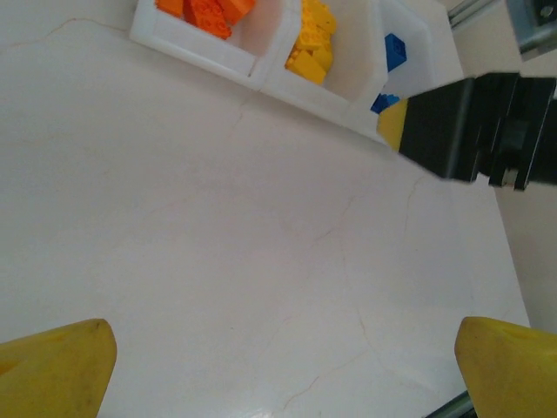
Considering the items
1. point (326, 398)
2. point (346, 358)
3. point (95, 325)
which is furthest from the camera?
point (346, 358)

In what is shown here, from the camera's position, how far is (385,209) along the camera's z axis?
17.56 inches

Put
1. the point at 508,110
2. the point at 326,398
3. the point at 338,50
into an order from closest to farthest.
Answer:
the point at 508,110 → the point at 326,398 → the point at 338,50

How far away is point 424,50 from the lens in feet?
1.53

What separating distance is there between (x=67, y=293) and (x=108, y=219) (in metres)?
0.06

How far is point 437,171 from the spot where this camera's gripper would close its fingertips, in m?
0.16

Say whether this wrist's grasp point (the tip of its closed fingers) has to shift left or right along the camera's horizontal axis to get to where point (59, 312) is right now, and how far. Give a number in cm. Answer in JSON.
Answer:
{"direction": "left", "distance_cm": 14.5}

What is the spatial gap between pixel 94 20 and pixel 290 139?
20.8 centimetres

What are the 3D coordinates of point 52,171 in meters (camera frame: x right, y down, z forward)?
(-0.159, -0.026, 0.238)

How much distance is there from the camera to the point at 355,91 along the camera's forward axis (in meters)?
0.38

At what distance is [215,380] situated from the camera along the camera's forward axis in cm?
26.9

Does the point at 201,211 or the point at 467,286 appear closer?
the point at 201,211

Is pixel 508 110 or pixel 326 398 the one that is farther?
pixel 326 398

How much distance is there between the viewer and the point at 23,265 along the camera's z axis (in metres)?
0.22

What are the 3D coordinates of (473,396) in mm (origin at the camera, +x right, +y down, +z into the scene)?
(50, 48, 87)

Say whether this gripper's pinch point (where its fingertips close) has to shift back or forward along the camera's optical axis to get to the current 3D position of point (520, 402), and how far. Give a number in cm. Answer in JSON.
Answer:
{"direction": "back", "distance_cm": 2.3}

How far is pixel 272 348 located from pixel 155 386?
10.3 cm

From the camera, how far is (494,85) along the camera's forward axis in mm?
188

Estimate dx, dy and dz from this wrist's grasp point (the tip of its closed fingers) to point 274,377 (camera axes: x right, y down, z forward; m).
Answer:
(-0.005, 0.113, 0.205)

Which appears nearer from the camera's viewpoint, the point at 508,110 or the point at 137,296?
the point at 508,110

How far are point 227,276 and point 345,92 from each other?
25.0 cm

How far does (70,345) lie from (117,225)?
0.19 meters

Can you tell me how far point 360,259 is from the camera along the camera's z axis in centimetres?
39.7

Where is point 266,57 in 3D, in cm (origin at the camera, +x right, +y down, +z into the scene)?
(-1.1, -13.8, 31.3)

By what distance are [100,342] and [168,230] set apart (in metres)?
0.19

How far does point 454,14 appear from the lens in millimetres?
774

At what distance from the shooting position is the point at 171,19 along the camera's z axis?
10.67 inches
